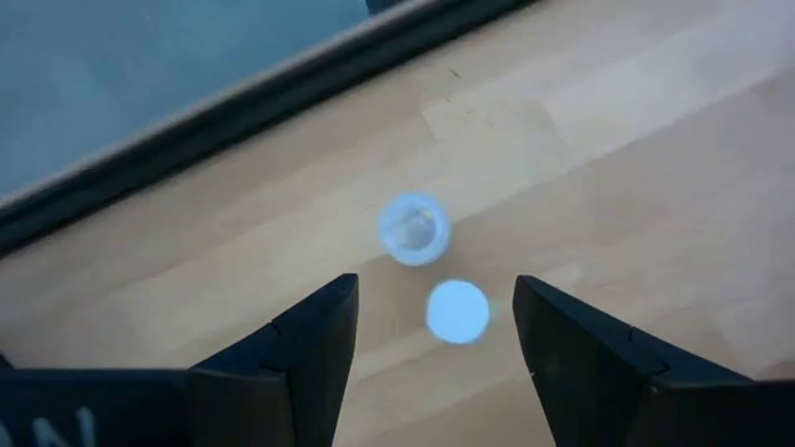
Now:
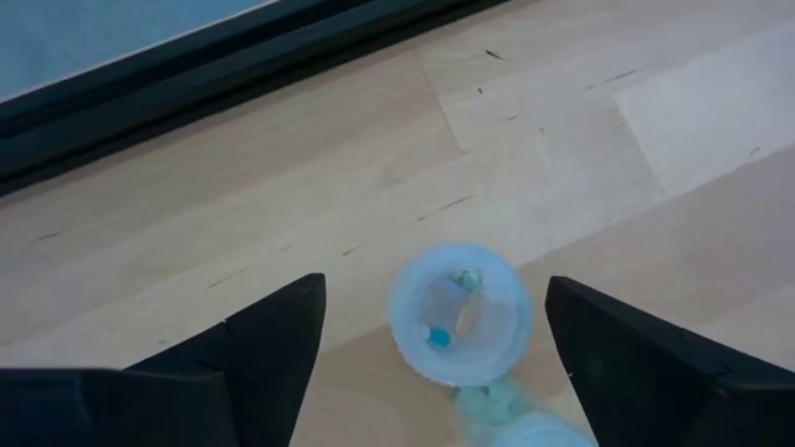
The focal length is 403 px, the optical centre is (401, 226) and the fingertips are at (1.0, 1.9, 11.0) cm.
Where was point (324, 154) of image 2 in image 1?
[345, 147]
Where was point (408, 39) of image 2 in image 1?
[397, 69]
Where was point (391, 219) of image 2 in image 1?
[390, 187]
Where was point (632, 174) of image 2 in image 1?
[553, 150]
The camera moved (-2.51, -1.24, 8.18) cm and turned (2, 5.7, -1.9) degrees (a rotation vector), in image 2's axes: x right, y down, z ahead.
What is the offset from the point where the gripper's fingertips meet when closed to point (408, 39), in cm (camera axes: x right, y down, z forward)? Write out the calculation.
Match in image 1: (397, 69)
Lens distortion: small
Without the rotation = (397, 69) rotated by (-2, -5.7, 1.9) degrees = (362, 84)
Parallax in x = 362 - 408 = -46 px
Pixels from centre = 362 - 401 = -39 px
Depth = (focal length * move right - pixels from centre * move ahead) / parallax = (403 * (-2.51) - (-39) * 8.18) / (-46) = (-1011.53 - (-319.02)) / (-46) = -692.51 / (-46) = 15.1 cm
Right of the camera = (x - centre x) * depth / focal length = (408 - 401) * 15.1 / 403 = 0.3 cm
Down from the camera = (y - centre y) * depth / focal length = (39 - 226) * 15.1 / 403 = -7.0 cm
From the fingertips = (right, down, depth) - fingertips = (0.3, -7.0, 15.1) - (1.0, 1.9, 11.0) = (-0.7, -8.9, 4.1) cm
Between the fingers? no
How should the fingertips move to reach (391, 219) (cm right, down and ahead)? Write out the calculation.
Match in image 1: (390, 187)
Lens distortion: small
Without the rotation = (390, 187) rotated by (-2, -5.7, 1.9) degrees = (351, 200)
Parallax in x = 351 - 391 = -40 px
Pixels from centre = 351 - 401 = -50 px
Depth = (focal length * move right - pixels from centre * move ahead) / parallax = (403 * (-2.51) - (-50) * 8.18) / (-40) = (-1011.53 - (-409)) / (-40) = -602.53 / (-40) = 15.1 cm
Right of the camera = (x - centre x) * depth / focal length = (391 - 401) * 15.1 / 403 = -0.4 cm
Down from the camera = (y - centre y) * depth / focal length = (219 - 226) * 15.1 / 403 = -0.3 cm
From the fingertips = (right, down, depth) - fingertips = (-0.4, -0.3, 15.1) - (1.0, 1.9, 11.0) = (-1.4, -2.2, 4.1) cm
Between the fingers? no
